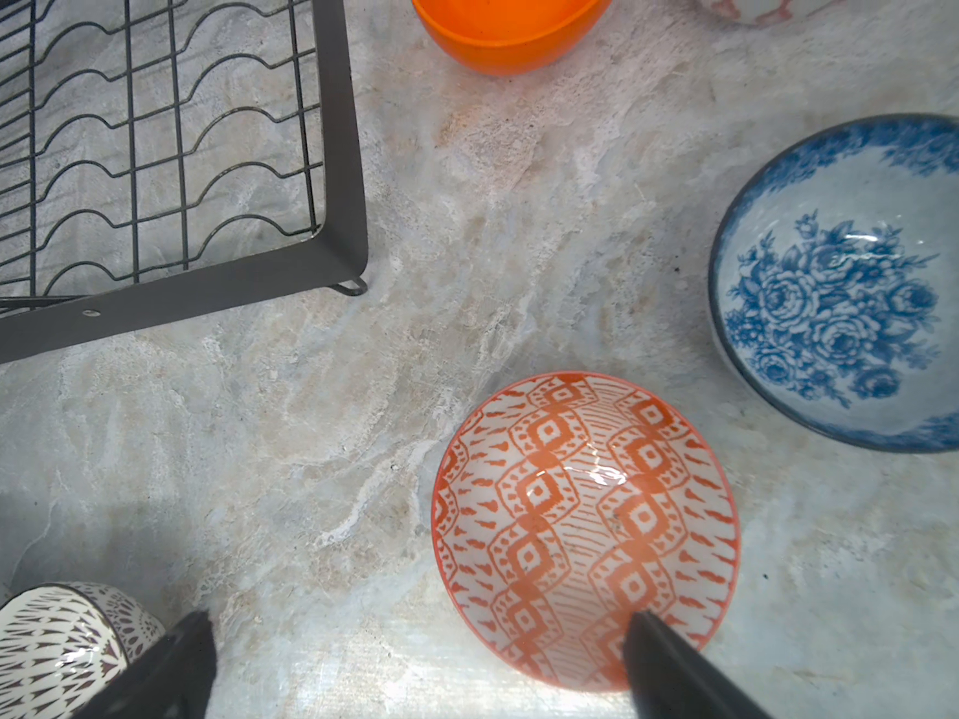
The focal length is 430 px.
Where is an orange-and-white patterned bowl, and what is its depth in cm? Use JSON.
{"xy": [584, 532], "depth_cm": 21.5}
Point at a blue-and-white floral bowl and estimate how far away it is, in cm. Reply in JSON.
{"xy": [895, 283], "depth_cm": 19.1}
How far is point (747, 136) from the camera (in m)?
0.226
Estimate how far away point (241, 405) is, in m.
0.283
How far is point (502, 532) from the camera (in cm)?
21.9
